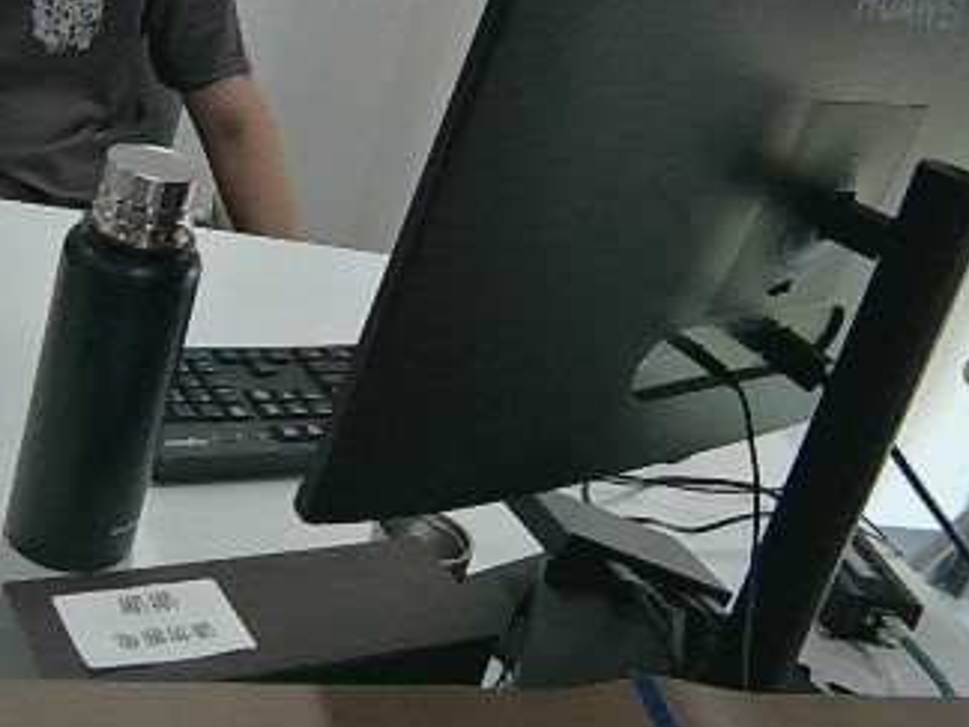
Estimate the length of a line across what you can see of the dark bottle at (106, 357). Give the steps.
Actual span: about 6.7 cm
Edges: (42, 342), (172, 374)
Span in the image = sqrt((172 - 42)^2 + (374 - 342)^2) = 134 px
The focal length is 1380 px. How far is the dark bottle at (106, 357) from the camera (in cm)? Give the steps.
Depth = focal length * actual span / span in the image = 1380 * 6.7 / 134 = 69.0 cm
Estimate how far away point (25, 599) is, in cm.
60.5
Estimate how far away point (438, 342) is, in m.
0.574
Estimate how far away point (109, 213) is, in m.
0.676
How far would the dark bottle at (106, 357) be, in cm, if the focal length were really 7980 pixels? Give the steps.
Depth = focal length * actual span / span in the image = 7980 * 6.7 / 134 = 399.0 cm
